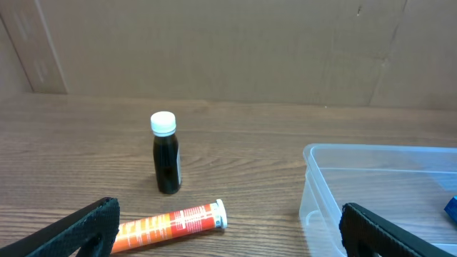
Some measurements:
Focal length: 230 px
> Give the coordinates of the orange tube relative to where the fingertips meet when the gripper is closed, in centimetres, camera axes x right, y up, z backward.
(-8.9, -7.5, -15.1)
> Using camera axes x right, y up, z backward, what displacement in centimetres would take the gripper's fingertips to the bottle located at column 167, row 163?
(-8.0, -1.0, -20.4)
